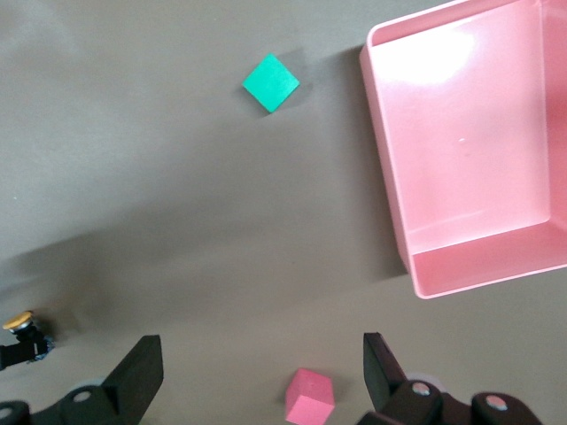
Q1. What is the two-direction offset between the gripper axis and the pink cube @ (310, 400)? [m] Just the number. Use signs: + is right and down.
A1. (0.05, 0.28)

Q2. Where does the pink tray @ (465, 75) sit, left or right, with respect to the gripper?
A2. right

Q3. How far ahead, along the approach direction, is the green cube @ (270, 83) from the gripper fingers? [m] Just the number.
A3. 0.26

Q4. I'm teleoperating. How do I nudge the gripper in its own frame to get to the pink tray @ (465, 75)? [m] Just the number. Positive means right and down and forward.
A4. (0.24, -0.20, 0.29)

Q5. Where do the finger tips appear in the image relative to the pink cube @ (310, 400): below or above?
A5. above

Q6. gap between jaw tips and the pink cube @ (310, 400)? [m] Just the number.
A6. 0.44

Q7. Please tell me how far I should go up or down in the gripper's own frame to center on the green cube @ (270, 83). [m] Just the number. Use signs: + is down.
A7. -0.18

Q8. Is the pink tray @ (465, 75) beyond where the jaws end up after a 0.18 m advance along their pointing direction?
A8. yes

